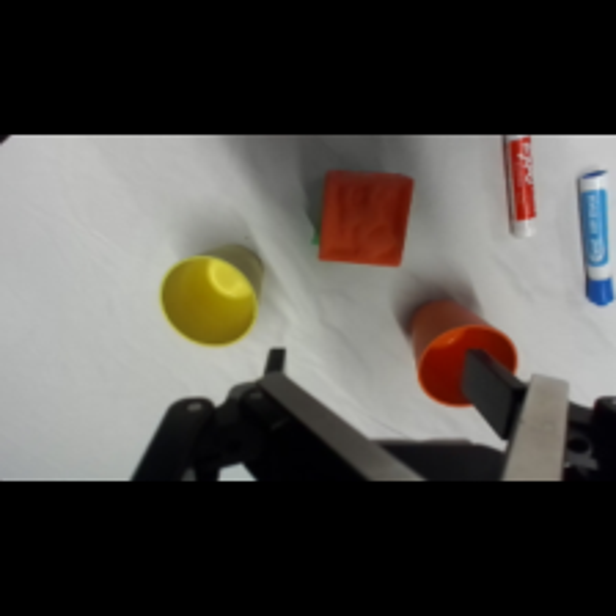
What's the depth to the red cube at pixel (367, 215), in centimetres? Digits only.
21.4
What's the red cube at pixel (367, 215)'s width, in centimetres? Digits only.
5.3
